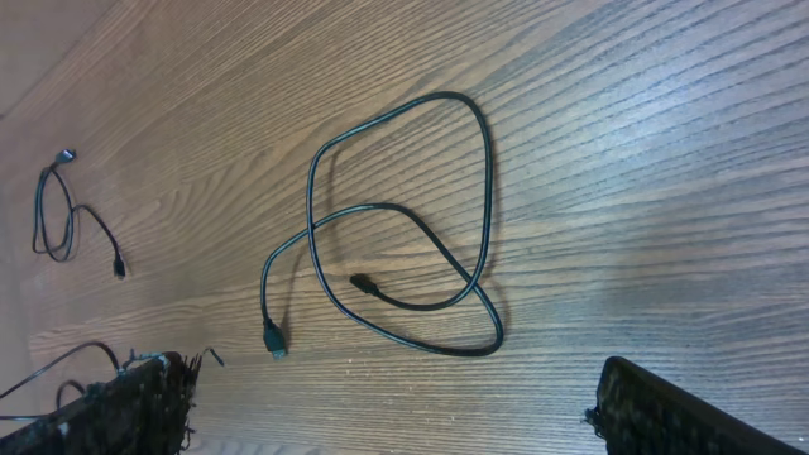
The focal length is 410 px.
<question>distance gripper fingertips→the plug at column 273, row 336?</question>
<answer>0.313 m.</answer>
